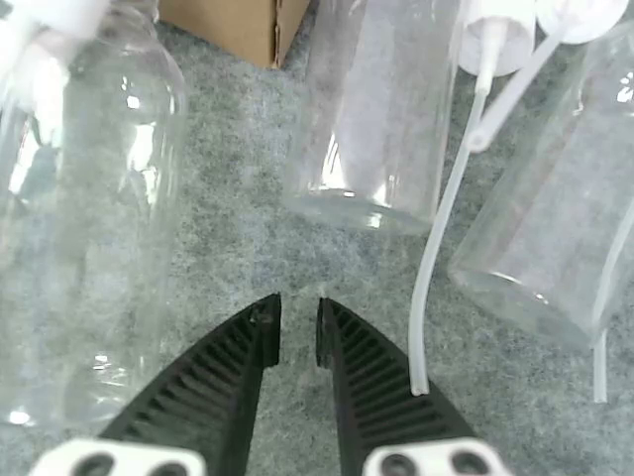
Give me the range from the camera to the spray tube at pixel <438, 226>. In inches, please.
5.8 in
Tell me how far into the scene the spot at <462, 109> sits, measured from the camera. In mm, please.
152 mm
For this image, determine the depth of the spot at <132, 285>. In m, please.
0.137 m
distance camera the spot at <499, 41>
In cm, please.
15.3 cm
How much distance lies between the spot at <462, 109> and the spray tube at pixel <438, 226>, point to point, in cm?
4.1 cm
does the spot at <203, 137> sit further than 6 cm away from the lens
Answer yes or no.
yes
